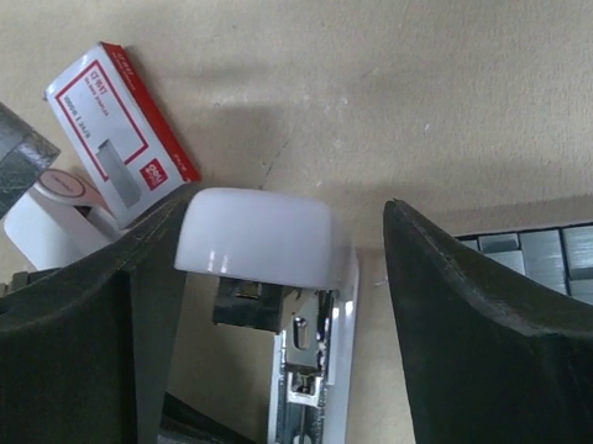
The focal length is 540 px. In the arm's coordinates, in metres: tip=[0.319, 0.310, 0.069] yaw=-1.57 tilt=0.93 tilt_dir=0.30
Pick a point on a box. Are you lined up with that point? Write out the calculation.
Box: at (137, 163)
Going straight down, the gripper lands at: (285, 211)
Error right in the picture ≈ -0.079 m
Error up in the picture ≈ 0.011 m
Picture right, in the arm's axes = (cos(yaw), sin(yaw)) = (cos(-1.57), sin(-1.57)) = (0.001, -1.000)
Picture up, in the arm's axes = (-sin(yaw), cos(yaw)) = (1.000, 0.001)
Move = error right × picture right + error up × picture up = -0.079 × (0.001, -1.000) + 0.011 × (1.000, 0.001) = (0.011, 0.079) m
New position = tip + move = (0.319, 0.310) + (0.011, 0.079) = (0.330, 0.389) m
Distance to move = √(0.011² + 0.079²) = 0.080 m
Lined up (within 0.02 m)? 0.080 ≥ 0.02, so no
